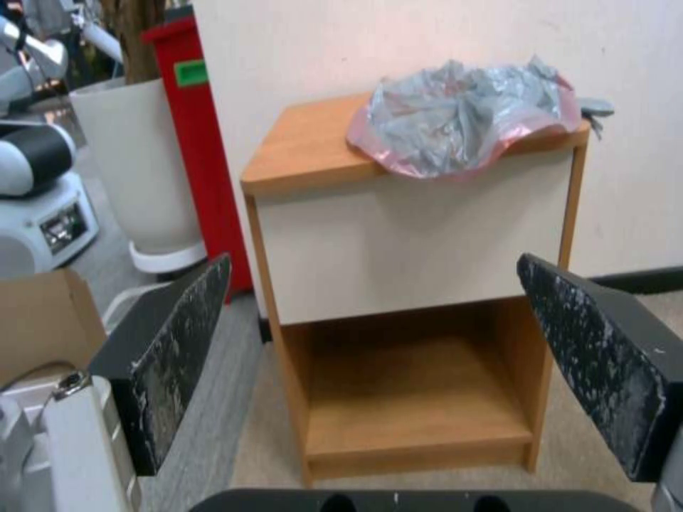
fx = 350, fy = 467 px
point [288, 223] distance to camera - 41.7 centimetres.
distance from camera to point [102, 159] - 99.2 centimetres.
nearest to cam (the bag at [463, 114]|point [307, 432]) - The bag at [463, 114].
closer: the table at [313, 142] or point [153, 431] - Point [153, 431].
